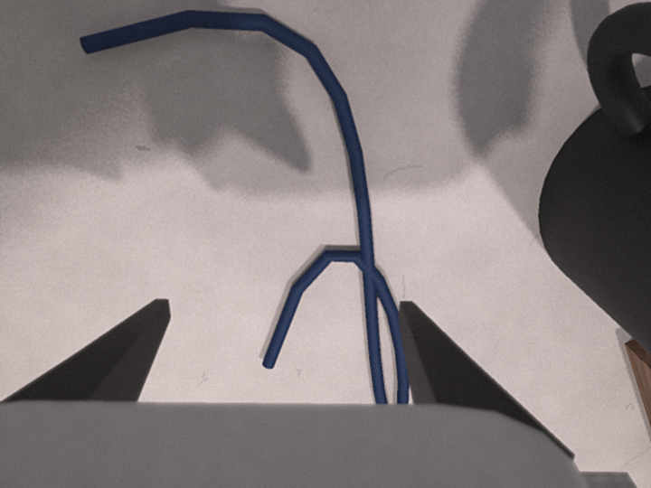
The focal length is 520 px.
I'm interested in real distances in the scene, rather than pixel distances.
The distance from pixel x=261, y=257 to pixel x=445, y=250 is 6.1 centimeters.
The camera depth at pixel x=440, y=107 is 15.4 centimeters.
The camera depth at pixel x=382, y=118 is 15.4 centimeters.
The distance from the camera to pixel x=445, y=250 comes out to 17.3 centimeters.
